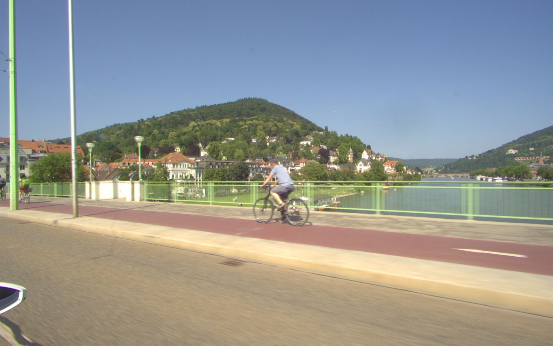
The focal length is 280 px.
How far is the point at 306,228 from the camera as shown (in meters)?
7.28

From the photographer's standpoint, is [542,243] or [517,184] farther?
[517,184]

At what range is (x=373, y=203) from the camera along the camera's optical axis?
925cm

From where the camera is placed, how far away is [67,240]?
23.6 ft

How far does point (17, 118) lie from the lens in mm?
13311

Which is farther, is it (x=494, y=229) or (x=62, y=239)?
(x=62, y=239)

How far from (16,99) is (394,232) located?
1707cm

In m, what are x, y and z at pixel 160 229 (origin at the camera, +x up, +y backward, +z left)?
(-1.32, -7.50, 3.09)

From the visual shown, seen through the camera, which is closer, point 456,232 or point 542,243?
point 542,243

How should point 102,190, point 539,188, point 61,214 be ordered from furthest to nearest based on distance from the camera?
point 102,190 → point 61,214 → point 539,188

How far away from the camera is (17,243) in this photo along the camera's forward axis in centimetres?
687

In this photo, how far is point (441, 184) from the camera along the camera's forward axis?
8.16m

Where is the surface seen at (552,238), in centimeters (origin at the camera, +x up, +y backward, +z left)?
(-119, -585, -571)

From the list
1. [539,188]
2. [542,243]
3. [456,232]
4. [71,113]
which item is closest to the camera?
[542,243]

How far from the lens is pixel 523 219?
23.9ft

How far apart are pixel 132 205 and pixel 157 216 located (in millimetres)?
4581

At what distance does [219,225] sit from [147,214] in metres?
4.04

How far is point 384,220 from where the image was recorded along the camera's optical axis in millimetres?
8143

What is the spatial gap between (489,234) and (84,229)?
1076 cm

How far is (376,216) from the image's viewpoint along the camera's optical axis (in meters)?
8.88

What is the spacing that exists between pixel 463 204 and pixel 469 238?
2235 mm

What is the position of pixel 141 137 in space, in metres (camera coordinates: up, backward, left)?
(2.18, -15.67, 7.50)

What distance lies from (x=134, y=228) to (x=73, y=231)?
2.24 meters
